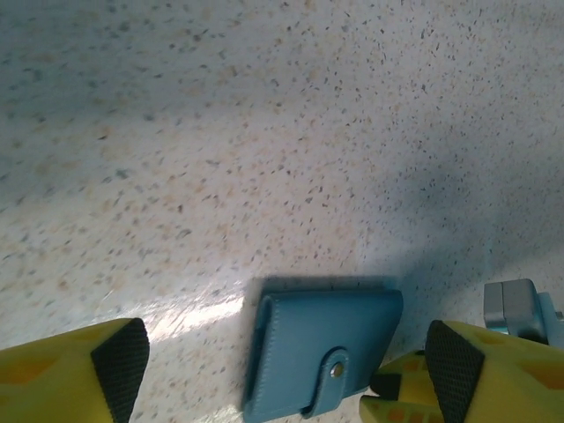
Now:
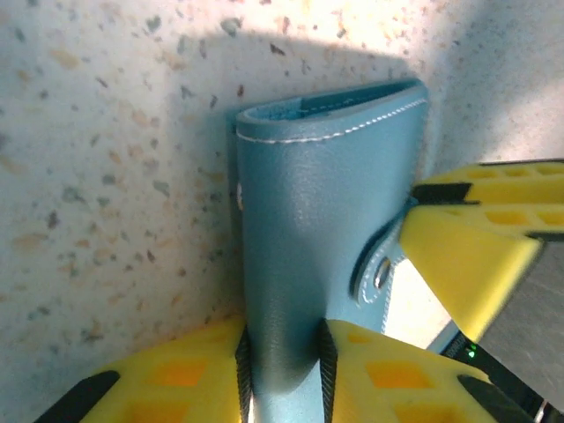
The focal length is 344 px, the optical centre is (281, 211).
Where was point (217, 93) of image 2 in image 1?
[302, 221]
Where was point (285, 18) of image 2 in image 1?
[328, 194]
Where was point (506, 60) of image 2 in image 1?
[471, 191]
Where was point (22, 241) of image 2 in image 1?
[244, 264]
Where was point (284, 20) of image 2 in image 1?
[327, 195]
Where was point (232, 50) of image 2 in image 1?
[308, 207]
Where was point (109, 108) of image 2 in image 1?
[271, 227]
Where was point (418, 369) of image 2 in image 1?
on the gripper
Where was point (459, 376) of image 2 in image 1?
on the gripper
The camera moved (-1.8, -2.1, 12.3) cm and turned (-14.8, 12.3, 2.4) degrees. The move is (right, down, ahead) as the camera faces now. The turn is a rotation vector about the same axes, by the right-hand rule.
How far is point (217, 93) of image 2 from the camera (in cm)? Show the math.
In image 1: (302, 221)
Lens distortion: small
Corrected for the turn = (302, 221) rotated by (14.8, -12.3, -2.4) degrees = (225, 131)
Shift in y = 131 - 93 = 38 px
Pixels from centre = 131 - 211 = -80 px
Depth = (focal length · move down - pixels from centre · move ahead) / shift = (344 · (-2.1) - (-80) · 12.3) / 38 = (-722.4 - (-984)) / 38 = 261.6 / 38 = 6.9 cm
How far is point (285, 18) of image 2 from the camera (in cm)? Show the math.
In image 1: (328, 194)
Lens distortion: small
Corrected for the turn = (328, 194) rotated by (14.8, -12.3, -2.4) degrees = (251, 101)
Shift in y = 101 - 18 = 83 px
Pixels from centre = 101 - 211 = -110 px
Depth = (focal length · move down - pixels from centre · move ahead) / shift = (344 · (-2.1) - (-110) · 12.3) / 83 = (-722.4 - (-1353)) / 83 = 630.6 / 83 = 7.6 cm
